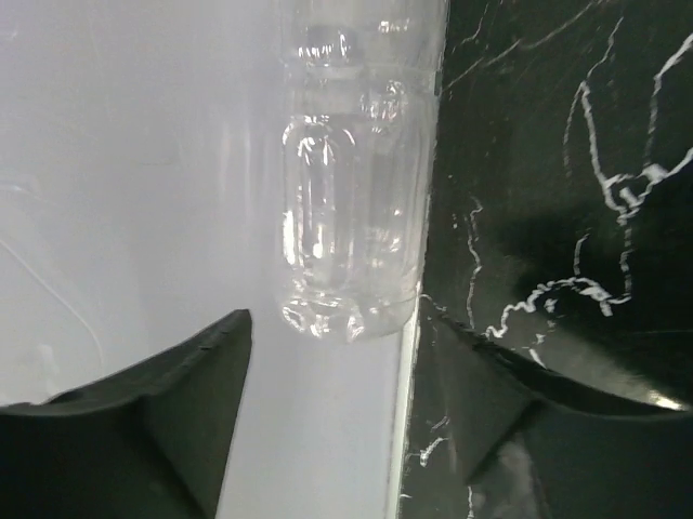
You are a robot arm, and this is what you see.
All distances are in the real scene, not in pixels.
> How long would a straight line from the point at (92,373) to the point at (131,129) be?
Best guess: 8.8 centimeters.
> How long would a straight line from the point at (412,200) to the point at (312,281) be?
Best guess: 5.8 centimeters.
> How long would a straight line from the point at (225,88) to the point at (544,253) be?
Best guess: 12.3 centimeters.
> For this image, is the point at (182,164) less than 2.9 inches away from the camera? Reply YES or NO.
NO.
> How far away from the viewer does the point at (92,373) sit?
I'd say 15.1 centimeters.
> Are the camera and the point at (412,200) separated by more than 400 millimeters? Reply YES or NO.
NO.
